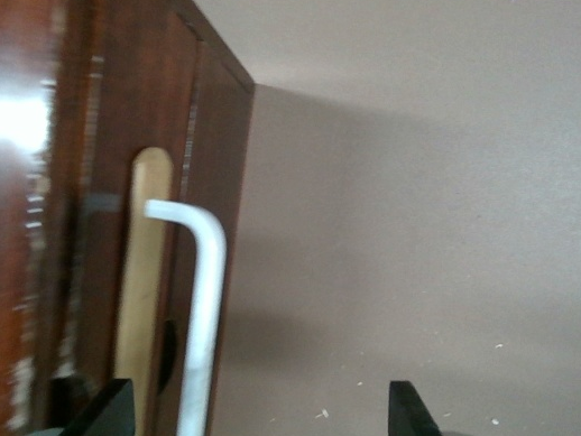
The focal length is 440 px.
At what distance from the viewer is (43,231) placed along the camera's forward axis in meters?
0.122

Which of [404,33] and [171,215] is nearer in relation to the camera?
[171,215]

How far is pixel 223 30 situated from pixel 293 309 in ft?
0.704

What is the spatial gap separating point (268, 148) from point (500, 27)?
0.178 metres

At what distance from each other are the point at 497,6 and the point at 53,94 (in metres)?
0.292

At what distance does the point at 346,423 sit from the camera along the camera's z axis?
31.4cm

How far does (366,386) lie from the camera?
31.1cm

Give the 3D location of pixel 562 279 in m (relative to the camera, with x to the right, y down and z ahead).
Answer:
(0.184, 0.042, 0.291)

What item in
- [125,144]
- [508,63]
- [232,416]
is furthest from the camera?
[232,416]

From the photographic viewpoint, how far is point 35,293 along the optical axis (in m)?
0.122

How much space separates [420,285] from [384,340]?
4.7 cm

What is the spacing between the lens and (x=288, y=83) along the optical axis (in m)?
0.321

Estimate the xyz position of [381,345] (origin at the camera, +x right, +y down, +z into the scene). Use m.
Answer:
(0.066, 0.092, 0.310)

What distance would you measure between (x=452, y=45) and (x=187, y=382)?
10.83 inches

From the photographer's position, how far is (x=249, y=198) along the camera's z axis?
0.325 meters

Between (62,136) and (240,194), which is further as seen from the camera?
(240,194)

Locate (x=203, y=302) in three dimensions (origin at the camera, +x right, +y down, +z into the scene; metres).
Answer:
(-0.031, 0.030, 0.152)

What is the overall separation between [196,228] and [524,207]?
0.238 meters

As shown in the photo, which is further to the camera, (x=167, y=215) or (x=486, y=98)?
(x=486, y=98)

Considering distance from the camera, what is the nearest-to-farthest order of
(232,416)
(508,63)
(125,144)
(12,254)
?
(12,254) → (125,144) → (508,63) → (232,416)

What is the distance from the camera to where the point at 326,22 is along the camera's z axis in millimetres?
317

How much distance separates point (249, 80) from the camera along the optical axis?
0.316 m

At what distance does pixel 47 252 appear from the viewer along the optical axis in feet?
0.405
